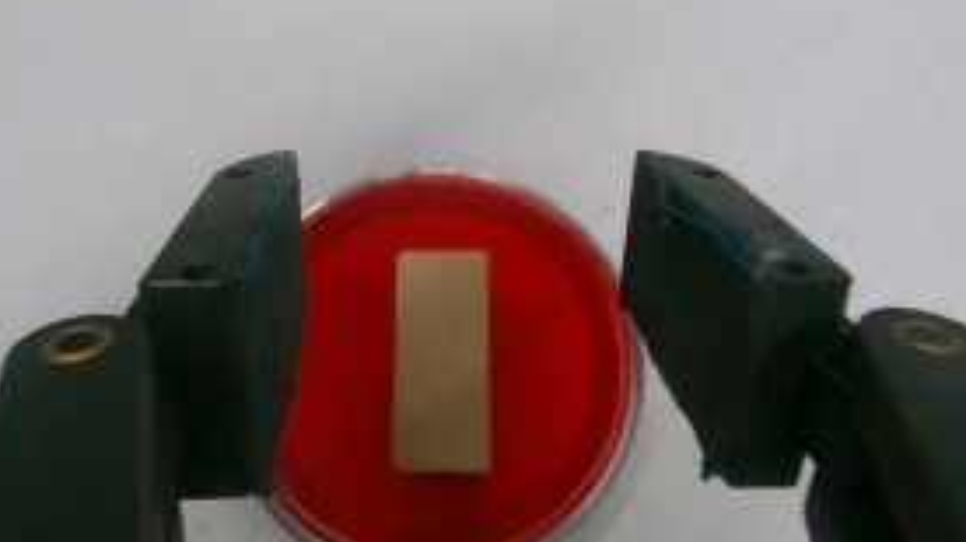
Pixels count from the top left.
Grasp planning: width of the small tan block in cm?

About 1.4 centimeters.

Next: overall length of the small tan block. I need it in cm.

I'd put the small tan block at 3.6 centimeters.

